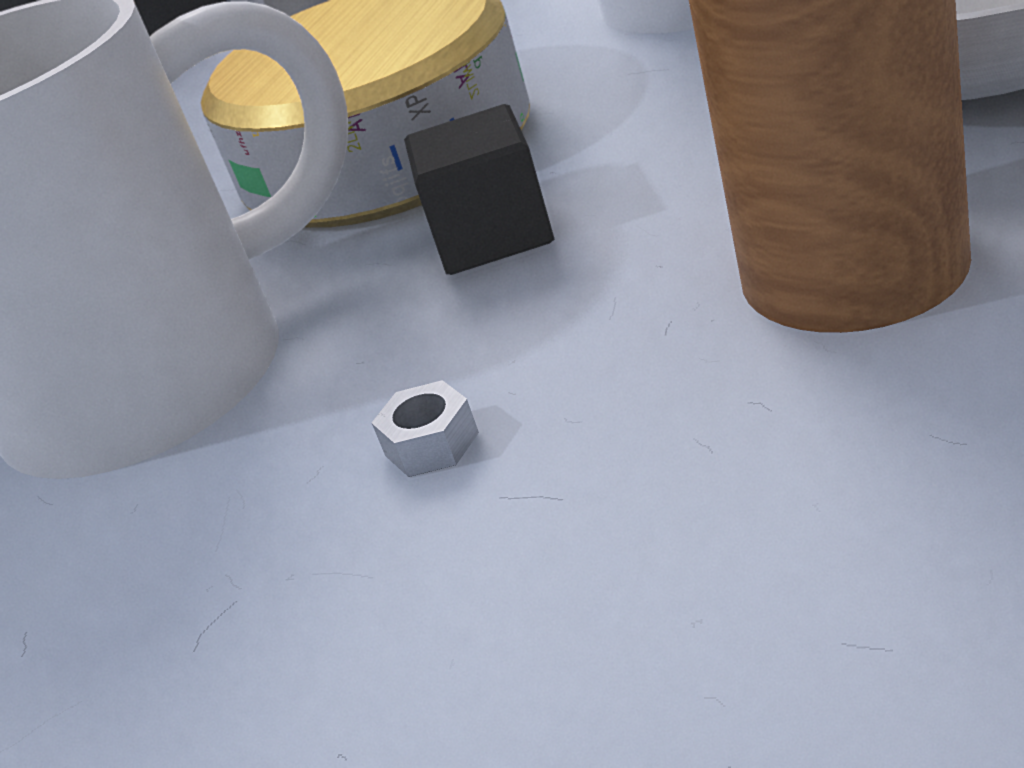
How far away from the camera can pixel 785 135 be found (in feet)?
0.69

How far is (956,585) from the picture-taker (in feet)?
0.58

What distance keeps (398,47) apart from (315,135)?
4.5cm

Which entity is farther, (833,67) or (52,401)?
(52,401)

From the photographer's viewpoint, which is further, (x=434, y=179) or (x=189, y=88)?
(x=189, y=88)

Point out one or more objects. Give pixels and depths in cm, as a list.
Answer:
- block (478,189): 27.5 cm
- can (385,93): 30.0 cm

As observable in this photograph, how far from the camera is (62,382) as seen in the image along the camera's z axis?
0.25 meters

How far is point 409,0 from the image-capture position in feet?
1.13

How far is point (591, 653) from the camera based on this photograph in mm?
185

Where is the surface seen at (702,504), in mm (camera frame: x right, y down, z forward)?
(31, 20, 204)

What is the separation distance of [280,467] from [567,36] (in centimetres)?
20.2

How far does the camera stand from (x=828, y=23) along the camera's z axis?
196 mm

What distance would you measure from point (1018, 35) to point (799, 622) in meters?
0.14

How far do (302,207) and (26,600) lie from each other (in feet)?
0.35

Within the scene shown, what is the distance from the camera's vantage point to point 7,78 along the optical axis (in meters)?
0.28

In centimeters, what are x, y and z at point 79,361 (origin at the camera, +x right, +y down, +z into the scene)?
(-8.4, -0.4, 24.4)

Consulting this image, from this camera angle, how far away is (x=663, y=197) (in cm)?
29.0

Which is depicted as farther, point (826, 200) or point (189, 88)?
point (189, 88)
